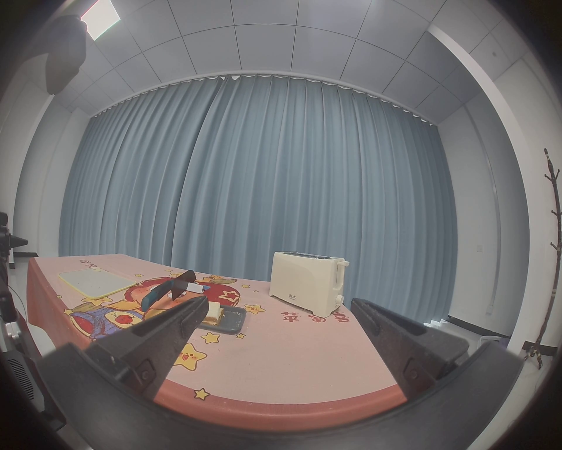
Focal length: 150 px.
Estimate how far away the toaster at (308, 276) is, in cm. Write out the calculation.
Physical size ~ 15.9 cm
Opposite edges: (303, 309), (312, 254)
Size in the image = sqrt((312 - 303)**2 + (309 - 254)**2) = 56 px
Depth = focal length * physical size / size in the image = 150 * 15.9 / 56 = 42.6 cm
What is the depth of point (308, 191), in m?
1.223
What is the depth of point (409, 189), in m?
1.263
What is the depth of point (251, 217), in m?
1.191
